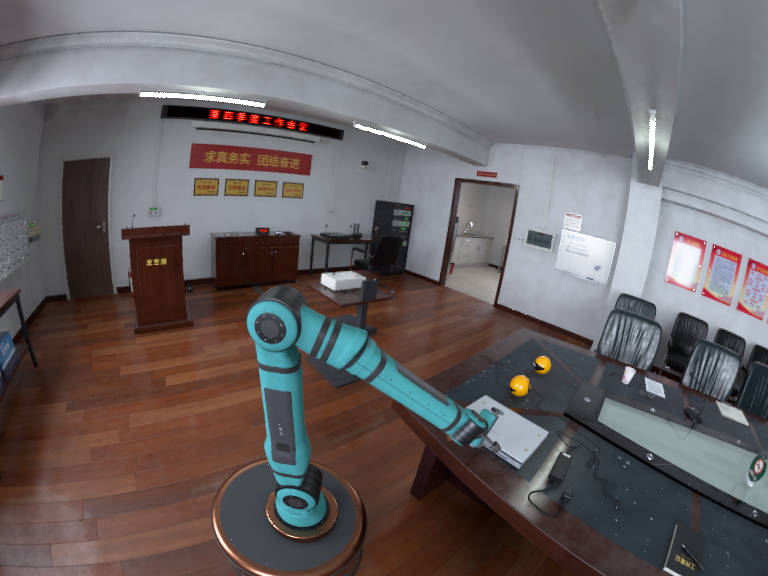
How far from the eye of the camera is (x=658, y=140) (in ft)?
4.413

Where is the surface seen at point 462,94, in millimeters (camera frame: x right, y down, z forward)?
(864, -2129, 2747)

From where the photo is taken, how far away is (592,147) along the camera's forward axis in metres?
3.196

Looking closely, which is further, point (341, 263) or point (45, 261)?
point (341, 263)

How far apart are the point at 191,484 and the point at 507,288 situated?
4.918 m

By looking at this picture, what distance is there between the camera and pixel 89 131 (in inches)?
88.46

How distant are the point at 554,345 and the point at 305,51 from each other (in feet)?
10.295

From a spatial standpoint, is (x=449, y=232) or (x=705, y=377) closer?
(x=705, y=377)

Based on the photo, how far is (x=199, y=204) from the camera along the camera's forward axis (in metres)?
3.802

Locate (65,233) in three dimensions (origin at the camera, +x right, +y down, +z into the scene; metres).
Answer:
(-4.454, -0.762, 2.426)

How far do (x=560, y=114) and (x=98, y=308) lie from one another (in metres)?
6.145

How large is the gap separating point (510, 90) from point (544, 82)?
447 mm

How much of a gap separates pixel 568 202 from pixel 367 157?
379.7cm

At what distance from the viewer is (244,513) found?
782 mm

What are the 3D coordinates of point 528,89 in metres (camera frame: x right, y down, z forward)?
(1.379, -1.895, 2.191)

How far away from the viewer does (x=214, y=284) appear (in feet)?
13.299

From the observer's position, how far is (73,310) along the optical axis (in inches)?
96.07

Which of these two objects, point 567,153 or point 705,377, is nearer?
point 705,377

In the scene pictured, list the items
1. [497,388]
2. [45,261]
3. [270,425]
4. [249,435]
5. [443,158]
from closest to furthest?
1. [270,425]
2. [497,388]
3. [249,435]
4. [45,261]
5. [443,158]

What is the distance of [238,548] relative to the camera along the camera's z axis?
2.092ft

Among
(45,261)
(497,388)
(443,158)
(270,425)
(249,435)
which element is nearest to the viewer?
(270,425)

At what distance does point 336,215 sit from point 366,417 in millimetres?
4252

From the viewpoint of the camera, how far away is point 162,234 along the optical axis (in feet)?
7.881
